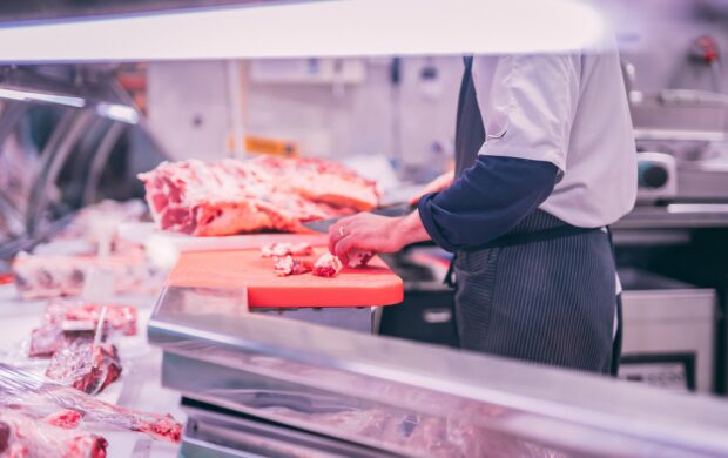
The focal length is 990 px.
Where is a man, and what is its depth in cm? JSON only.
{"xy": [528, 209], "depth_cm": 184.3}
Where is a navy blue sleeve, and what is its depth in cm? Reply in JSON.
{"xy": [486, 201], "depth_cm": 182.1}
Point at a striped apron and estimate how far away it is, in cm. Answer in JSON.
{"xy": [534, 281], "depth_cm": 201.2}
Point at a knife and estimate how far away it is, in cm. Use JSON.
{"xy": [376, 210], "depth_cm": 229.5}
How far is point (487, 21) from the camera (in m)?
1.49
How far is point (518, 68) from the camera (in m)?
1.80
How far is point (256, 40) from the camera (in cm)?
163.3
